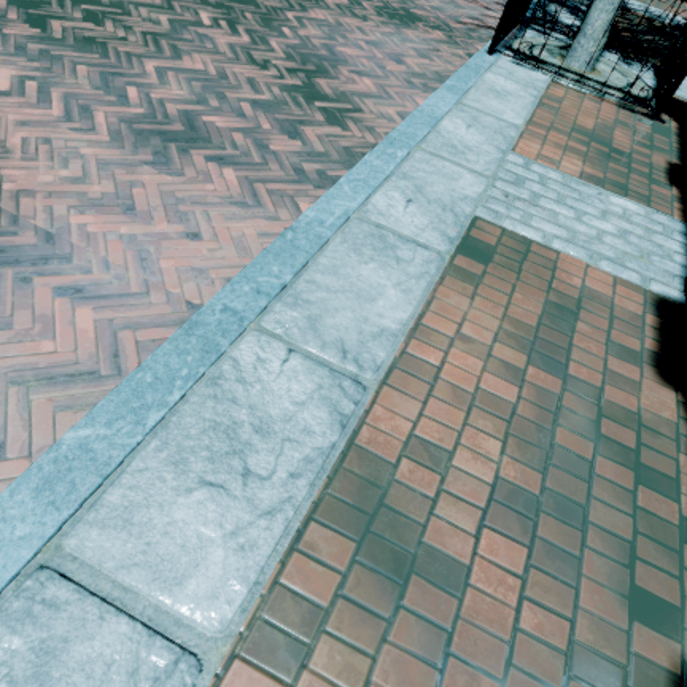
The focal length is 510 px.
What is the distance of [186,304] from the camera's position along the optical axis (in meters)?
2.58

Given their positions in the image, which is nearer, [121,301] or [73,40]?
[121,301]

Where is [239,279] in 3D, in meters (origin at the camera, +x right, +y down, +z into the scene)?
(-0.52, -0.31, 2.57)

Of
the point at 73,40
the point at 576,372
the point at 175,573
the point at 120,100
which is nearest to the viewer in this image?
the point at 175,573

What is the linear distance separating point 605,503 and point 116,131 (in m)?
3.72

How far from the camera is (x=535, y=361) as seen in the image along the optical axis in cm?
270

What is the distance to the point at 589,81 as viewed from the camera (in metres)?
6.50

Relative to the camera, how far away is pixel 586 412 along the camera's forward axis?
2509mm

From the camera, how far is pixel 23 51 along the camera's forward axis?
4140mm

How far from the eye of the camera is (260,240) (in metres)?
3.10

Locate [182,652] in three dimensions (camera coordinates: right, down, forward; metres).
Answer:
(-0.47, 0.90, 1.37)

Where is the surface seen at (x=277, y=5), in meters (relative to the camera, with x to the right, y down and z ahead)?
(-0.79, -3.93, 6.42)

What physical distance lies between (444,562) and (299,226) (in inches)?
78.9

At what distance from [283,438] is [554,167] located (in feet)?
12.3

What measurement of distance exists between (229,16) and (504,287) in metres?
4.64

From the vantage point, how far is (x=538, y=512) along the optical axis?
6.68ft

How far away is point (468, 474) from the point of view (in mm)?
2083

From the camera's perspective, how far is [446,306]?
2853mm

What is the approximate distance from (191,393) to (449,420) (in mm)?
1120

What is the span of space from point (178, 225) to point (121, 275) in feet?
1.83

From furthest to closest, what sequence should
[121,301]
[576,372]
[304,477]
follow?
[576,372]
[121,301]
[304,477]

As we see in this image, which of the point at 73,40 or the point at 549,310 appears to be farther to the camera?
the point at 73,40

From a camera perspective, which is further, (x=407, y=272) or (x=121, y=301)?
(x=407, y=272)
